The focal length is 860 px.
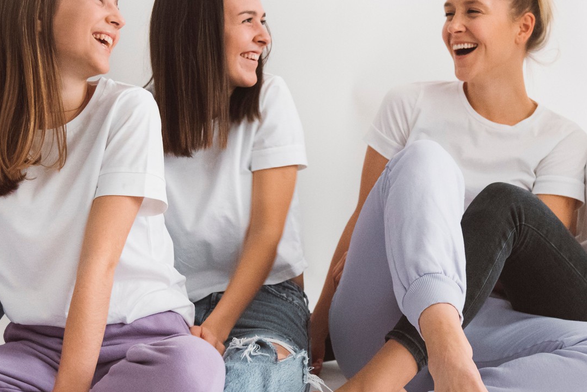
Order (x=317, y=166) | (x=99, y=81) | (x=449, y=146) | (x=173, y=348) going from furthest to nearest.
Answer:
(x=317, y=166), (x=449, y=146), (x=99, y=81), (x=173, y=348)

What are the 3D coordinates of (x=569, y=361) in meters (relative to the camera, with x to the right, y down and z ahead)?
(0.45, 0.27, 1.38)

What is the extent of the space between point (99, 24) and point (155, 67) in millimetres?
273

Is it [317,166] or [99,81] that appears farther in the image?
[317,166]

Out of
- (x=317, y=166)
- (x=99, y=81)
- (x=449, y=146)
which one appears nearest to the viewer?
(x=99, y=81)

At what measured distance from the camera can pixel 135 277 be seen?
141cm

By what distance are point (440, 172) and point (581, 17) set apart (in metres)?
1.30

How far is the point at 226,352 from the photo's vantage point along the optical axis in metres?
1.42

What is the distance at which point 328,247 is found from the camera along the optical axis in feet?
7.90

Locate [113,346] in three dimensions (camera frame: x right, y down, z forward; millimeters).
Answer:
(-280, 236, 1358)

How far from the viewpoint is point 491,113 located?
187cm

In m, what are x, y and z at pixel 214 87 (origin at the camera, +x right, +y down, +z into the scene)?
(-0.15, -0.21, 1.67)

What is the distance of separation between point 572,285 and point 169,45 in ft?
2.92

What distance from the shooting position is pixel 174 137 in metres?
1.66

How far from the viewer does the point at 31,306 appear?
1.39 meters

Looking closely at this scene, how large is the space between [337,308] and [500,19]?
29.0 inches

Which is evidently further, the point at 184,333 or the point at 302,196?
the point at 302,196

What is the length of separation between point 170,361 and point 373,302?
1.51 ft

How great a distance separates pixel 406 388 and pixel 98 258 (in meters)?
0.65

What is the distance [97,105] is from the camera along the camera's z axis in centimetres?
146

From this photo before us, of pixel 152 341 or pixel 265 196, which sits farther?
pixel 265 196

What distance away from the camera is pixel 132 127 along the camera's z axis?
1398mm

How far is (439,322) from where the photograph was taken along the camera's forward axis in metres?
1.24
